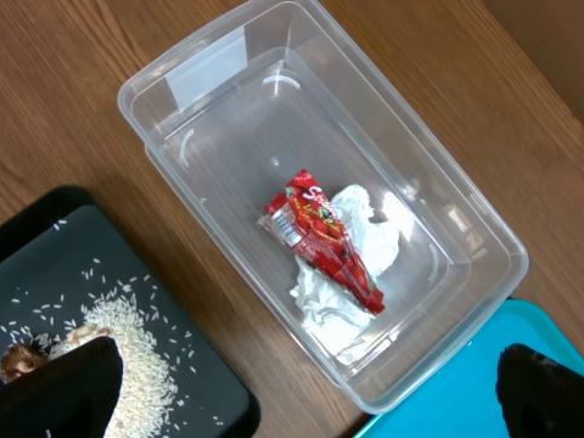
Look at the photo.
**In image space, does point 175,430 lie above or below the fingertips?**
below

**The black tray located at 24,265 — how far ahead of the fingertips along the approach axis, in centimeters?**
about 23.1cm

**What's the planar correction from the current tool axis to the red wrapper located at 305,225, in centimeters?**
left by 0.5cm and down by 8.0cm

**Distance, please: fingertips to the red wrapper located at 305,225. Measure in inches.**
about 9.6in

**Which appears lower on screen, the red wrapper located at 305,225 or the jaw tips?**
the jaw tips

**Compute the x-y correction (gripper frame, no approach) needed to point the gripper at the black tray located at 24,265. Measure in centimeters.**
left by 26.3cm and down by 12.2cm

